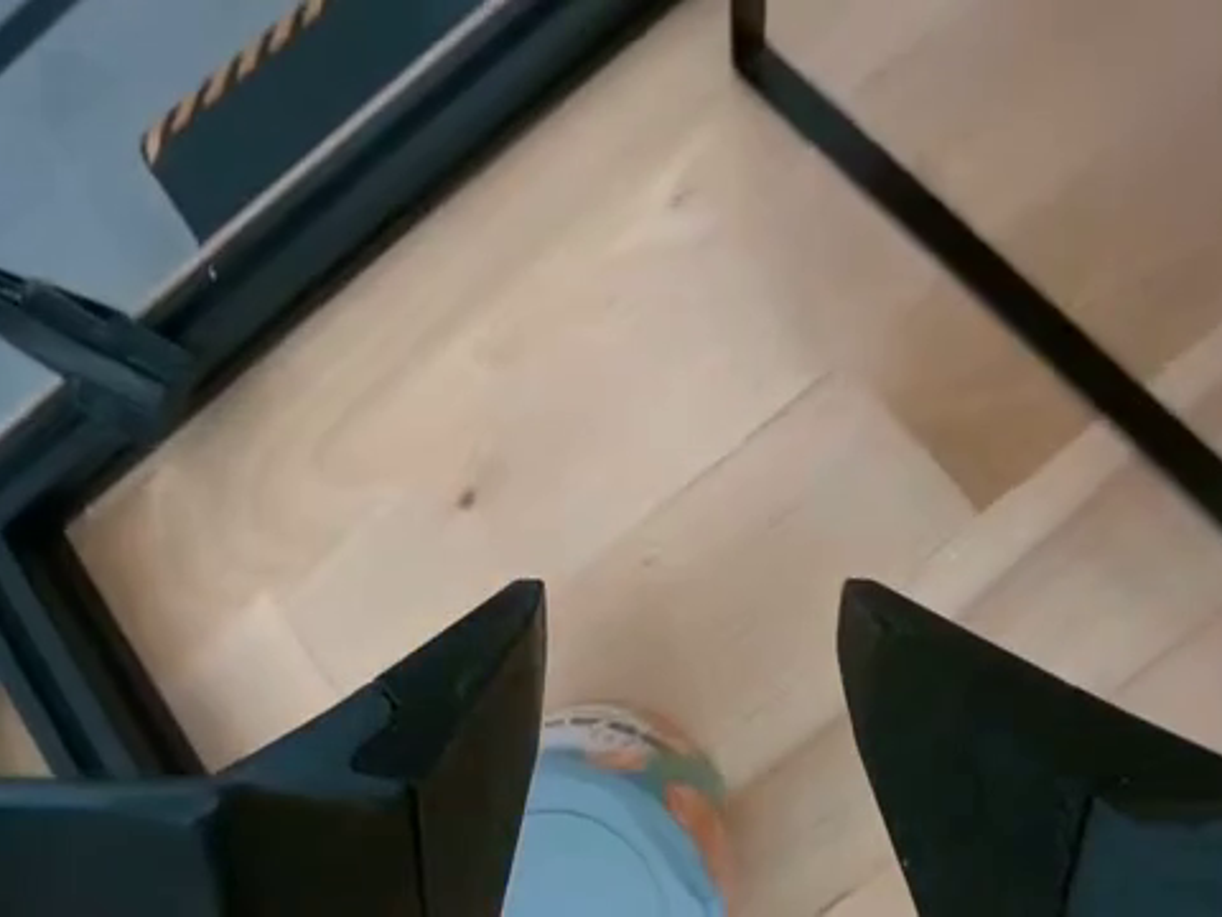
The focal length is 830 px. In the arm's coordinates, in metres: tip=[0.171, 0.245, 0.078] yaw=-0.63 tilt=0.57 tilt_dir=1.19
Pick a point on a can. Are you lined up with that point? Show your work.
Can: at (612, 813)
Going straight down, the gripper lands at: (715, 621)
Offset right in the image ~ -0.015 m
Offset up in the image ~ -0.031 m
Image right, in the arm's axes = (cos(yaw), sin(yaw)) = (cos(-0.63), sin(-0.63)) = (0.808, -0.589)
Image up, in the arm's axes = (-sin(yaw), cos(yaw)) = (0.589, 0.808)
Move = offset right * image right + offset up * image up = -0.015 * (0.808, -0.589) + (-0.031) * (0.589, 0.808) = (-0.030, -0.016) m
New position = tip + move = (0.171, 0.245) + (-0.030, -0.016) = (0.141, 0.229) m
Distance to move = sqrt((-0.030)**2 + (-0.016)**2) = 0.034 m
Lined up (within 0.02 m)? 0.034 >= 0.02, so no
